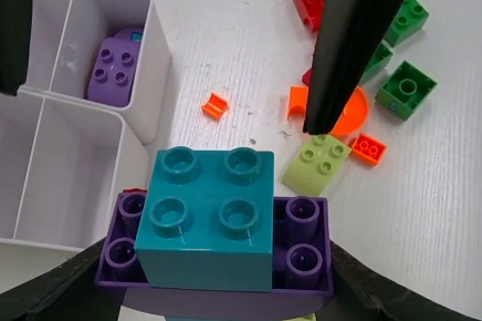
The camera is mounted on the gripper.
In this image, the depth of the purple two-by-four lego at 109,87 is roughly 0.312 meters.
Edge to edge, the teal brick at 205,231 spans 0.031 meters.
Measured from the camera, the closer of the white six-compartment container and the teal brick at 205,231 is the teal brick.
